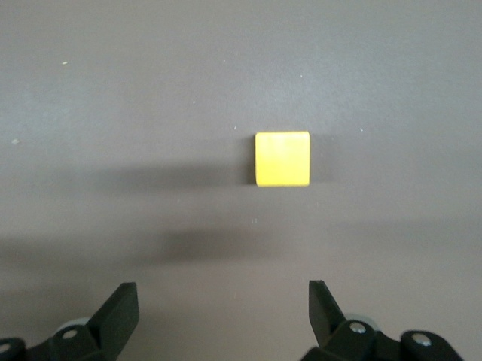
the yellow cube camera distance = 26.4 centimetres
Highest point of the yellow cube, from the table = 4.9 centimetres
